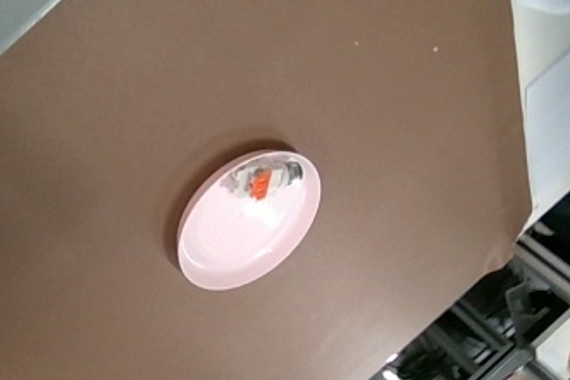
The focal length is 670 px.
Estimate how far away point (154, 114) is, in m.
0.576
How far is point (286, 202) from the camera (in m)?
0.732
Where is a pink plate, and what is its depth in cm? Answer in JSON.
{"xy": [247, 219], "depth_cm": 71.6}
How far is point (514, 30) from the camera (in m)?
0.806
